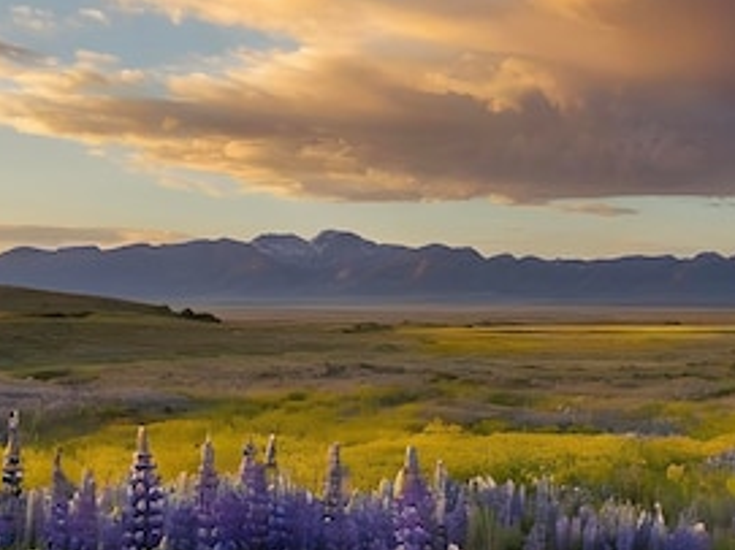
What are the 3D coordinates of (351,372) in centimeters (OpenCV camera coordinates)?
(-53, 383, 4057)

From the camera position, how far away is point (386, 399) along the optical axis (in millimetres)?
28112

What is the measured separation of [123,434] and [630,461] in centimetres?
1064

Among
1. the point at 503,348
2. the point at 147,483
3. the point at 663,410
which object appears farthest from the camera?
the point at 503,348

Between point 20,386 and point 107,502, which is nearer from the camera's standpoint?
point 107,502

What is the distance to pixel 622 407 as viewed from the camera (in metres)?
25.5

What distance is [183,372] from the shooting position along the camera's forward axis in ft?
134

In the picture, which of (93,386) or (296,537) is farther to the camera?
(93,386)

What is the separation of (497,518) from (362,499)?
176cm

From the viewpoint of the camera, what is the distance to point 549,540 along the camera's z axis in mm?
7696

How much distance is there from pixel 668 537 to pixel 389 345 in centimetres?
6842

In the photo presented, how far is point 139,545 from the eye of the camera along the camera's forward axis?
553cm

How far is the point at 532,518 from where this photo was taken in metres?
8.50

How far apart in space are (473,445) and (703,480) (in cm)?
499

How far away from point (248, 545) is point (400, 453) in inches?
373

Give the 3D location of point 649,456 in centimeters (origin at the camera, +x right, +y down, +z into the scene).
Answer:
(384, 249, 1364)

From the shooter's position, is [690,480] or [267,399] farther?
[267,399]

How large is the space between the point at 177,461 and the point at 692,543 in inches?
368

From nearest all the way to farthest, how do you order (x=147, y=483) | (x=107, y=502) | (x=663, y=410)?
(x=147, y=483) < (x=107, y=502) < (x=663, y=410)

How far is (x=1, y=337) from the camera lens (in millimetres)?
66506

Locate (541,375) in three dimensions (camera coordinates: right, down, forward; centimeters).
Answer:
(718, 417, 4190)

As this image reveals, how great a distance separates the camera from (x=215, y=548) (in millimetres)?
5445

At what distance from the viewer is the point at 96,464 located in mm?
13782
